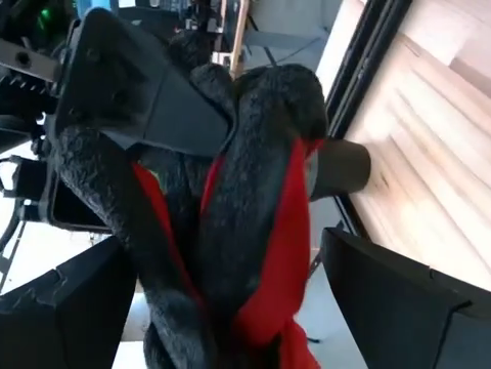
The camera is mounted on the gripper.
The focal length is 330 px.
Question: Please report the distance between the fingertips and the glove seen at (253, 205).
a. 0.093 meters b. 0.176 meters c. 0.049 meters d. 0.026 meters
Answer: d

